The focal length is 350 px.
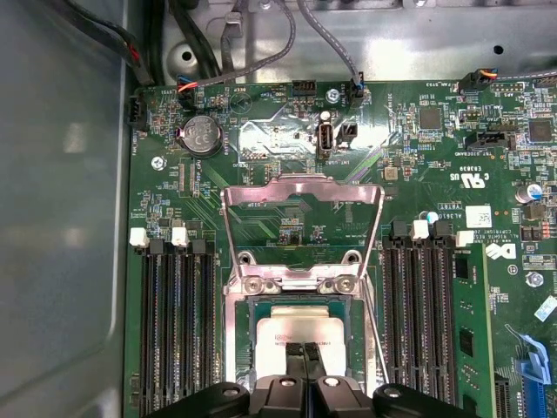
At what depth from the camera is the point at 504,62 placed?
20.0cm

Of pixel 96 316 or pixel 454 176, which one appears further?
pixel 454 176

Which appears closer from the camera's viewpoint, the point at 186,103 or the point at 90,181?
the point at 90,181

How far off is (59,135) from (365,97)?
0.482ft

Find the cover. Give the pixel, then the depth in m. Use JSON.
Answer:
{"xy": [302, 183], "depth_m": 0.123}

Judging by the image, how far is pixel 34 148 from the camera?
4.68 inches

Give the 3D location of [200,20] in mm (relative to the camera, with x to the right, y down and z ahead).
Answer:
(-47, -119, 211)

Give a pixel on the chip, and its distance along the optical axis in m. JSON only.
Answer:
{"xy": [300, 324], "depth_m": 0.168}

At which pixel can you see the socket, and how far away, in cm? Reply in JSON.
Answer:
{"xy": [351, 335], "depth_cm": 17.2}

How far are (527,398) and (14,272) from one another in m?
0.23

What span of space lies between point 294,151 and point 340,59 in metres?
0.07

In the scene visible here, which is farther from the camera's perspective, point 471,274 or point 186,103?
point 186,103

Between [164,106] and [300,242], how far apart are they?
105 millimetres

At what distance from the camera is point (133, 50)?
17.0cm

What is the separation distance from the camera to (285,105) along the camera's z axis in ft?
0.61

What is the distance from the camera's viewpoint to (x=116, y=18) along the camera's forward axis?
17.8cm

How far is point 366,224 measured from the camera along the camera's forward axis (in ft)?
0.59

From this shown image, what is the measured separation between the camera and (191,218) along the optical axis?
0.18 meters

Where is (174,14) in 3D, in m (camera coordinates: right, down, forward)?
(-0.063, -0.122, 0.209)

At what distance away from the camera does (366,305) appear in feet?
0.57
